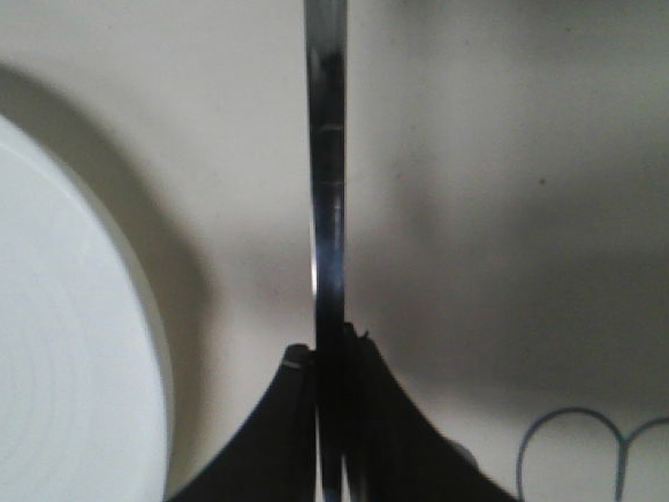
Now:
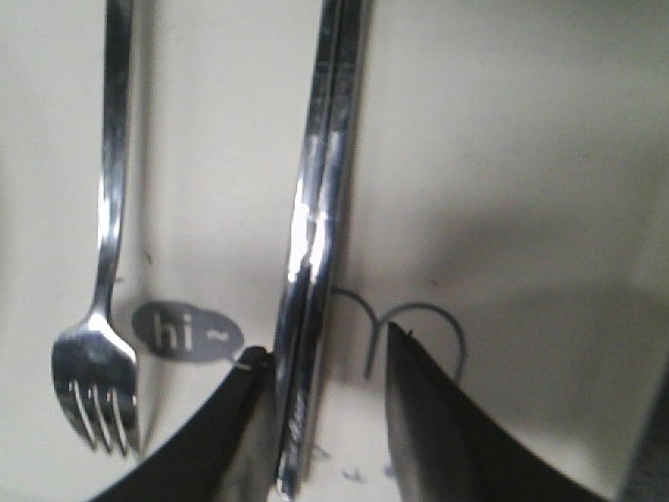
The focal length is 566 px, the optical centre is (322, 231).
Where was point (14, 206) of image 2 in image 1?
[236, 342]
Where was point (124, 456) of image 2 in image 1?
out of view
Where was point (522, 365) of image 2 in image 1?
out of view
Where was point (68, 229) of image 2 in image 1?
hidden
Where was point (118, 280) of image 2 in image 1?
hidden
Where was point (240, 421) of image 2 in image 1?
on the gripper
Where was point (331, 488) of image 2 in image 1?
out of view
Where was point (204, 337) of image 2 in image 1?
hidden
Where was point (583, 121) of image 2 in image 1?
out of view
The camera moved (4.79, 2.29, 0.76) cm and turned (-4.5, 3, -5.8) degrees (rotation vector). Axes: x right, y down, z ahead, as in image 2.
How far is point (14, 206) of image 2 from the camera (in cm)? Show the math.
Match in image 1: (236, 342)
Lens distortion: small
Corrected for the turn = (236, 342) rotated by (4.5, -3, 5.8) degrees = (198, 287)
Parallax in x = 198 - 14 = 184 px
Pixels from centre = 198 - 322 = -124 px
Depth = (focal length * move right - pixels from centre * move ahead) / parallax = (566 * 4.79 - (-124) * 0.76) / 184 = (2711.14 - (-94.24)) / 184 = 2805.38 / 184 = 15.2 cm
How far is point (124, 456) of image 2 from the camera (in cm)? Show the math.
Match in image 1: out of view, so can't triangulate
Estimated depth: about 16.5 cm
